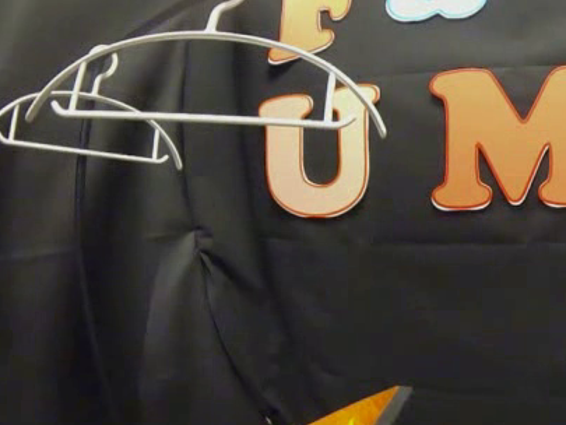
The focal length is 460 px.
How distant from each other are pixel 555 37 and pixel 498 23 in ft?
0.45

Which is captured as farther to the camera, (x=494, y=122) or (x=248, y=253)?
(x=248, y=253)

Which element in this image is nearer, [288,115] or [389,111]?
[389,111]

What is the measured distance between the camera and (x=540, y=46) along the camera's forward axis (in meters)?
0.76

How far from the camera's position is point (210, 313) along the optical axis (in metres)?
1.20

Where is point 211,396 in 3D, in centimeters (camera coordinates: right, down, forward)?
(-24.7, 53.7, 112.7)

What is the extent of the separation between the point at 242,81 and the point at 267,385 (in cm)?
93.2

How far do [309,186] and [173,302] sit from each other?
504 millimetres

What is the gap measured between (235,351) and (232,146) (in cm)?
61.2

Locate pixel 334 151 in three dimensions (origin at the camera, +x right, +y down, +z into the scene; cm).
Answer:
(11.6, -15.5, 101.5)

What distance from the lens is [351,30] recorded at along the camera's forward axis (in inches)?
40.02

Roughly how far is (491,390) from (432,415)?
17.4cm

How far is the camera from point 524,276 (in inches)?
30.76

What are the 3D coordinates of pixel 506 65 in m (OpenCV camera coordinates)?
(0.443, -0.359, 0.802)

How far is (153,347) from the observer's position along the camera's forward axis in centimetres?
108.8

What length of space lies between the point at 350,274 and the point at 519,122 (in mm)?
533

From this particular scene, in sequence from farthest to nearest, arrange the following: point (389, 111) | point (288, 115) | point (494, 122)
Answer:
point (288, 115) → point (389, 111) → point (494, 122)

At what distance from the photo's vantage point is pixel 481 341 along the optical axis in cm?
84.2

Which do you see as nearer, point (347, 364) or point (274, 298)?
point (347, 364)

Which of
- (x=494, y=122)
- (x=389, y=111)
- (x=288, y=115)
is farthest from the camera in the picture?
(x=288, y=115)

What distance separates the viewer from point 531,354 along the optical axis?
78.0cm

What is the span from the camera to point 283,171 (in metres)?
1.09

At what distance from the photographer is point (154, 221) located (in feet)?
3.85
